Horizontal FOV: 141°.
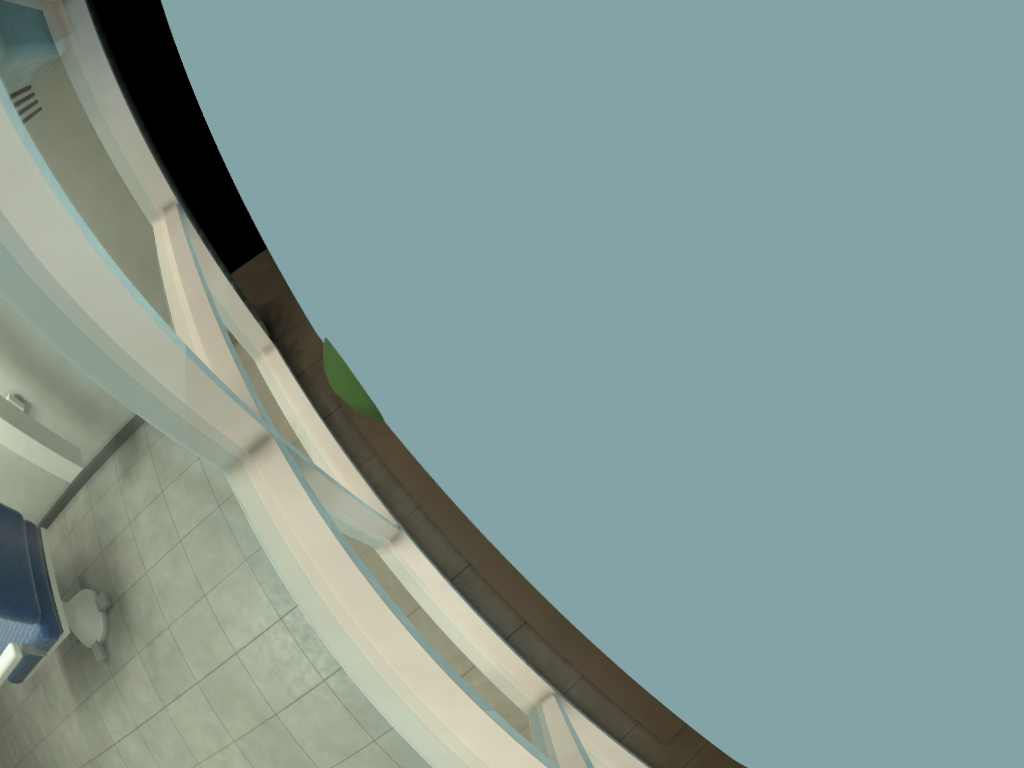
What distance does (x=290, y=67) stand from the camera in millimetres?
219

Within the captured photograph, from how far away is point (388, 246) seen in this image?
0.298 metres

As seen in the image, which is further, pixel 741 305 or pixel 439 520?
pixel 439 520

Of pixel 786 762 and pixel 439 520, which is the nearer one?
pixel 786 762

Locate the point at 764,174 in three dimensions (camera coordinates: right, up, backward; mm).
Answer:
(57, 47, -74)

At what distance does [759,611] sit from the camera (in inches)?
7.78

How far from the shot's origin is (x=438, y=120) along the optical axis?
0.493 feet

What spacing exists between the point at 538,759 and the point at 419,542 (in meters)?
1.691

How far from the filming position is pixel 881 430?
8.2 centimetres

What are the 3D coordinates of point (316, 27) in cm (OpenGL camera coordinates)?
(-11.4, 20.7, -16.0)

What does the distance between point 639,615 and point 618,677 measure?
1648mm

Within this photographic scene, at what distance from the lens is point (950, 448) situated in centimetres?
6.4

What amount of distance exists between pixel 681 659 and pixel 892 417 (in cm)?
52.4

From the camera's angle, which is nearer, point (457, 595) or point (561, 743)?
point (561, 743)

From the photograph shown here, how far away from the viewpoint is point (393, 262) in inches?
12.30

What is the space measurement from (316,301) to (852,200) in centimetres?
114.9

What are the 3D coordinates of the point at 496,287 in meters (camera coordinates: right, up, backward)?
(-0.008, 0.049, -0.209)

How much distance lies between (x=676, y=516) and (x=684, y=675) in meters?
0.510

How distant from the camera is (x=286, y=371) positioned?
175.0 centimetres

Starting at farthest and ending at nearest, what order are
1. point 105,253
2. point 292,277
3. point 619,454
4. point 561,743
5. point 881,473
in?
point 292,277 → point 561,743 → point 105,253 → point 619,454 → point 881,473

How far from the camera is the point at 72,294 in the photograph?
24.4cm

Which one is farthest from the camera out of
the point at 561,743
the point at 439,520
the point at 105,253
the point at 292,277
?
the point at 439,520
